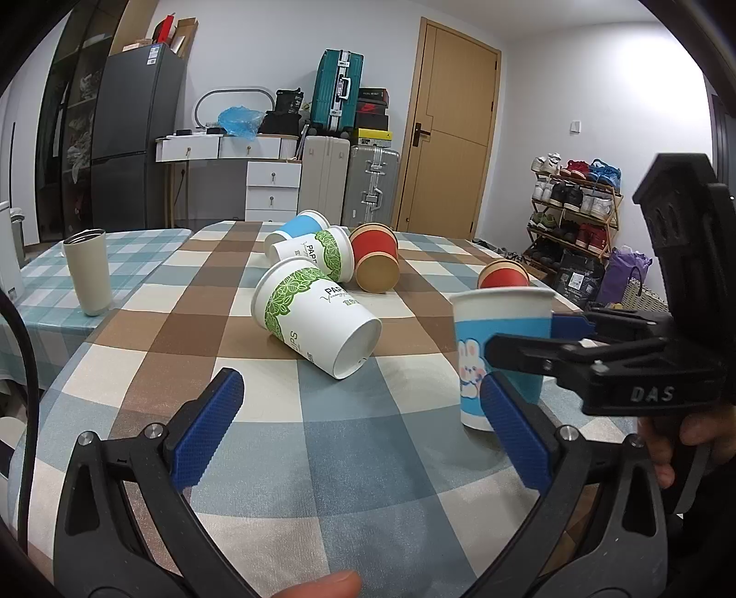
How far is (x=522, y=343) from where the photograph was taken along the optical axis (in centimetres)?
12.3

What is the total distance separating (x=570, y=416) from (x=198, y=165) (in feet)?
8.821

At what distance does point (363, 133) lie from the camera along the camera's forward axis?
191.9 cm

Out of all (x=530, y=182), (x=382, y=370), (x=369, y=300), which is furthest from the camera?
(x=530, y=182)

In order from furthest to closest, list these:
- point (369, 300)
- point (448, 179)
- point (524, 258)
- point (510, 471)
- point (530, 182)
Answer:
point (448, 179) > point (530, 182) > point (524, 258) > point (369, 300) > point (510, 471)

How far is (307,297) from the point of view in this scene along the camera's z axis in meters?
0.210

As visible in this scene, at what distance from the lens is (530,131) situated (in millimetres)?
2381

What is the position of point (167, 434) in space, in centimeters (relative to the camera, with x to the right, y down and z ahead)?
(-6.0, 4.4, 6.4)

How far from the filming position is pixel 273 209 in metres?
1.870

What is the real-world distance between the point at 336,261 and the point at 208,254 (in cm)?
24.3

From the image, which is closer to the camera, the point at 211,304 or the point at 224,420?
the point at 224,420

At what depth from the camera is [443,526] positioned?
4.40 inches

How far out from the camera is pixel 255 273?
14.85 inches

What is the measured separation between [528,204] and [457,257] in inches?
103.29

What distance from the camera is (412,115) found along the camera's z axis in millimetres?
2476

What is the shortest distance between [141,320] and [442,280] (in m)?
0.432

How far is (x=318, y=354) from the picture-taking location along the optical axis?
200 mm

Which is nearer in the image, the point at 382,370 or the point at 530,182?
the point at 382,370

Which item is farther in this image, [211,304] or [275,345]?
[211,304]

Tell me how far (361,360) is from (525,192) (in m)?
3.128

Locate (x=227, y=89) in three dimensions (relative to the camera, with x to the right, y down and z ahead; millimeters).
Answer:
(-1152, -1739, 1747)

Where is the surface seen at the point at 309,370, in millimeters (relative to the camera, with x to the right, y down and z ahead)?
(-42, 63, 222)

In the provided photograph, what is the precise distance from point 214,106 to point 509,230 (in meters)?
3.201
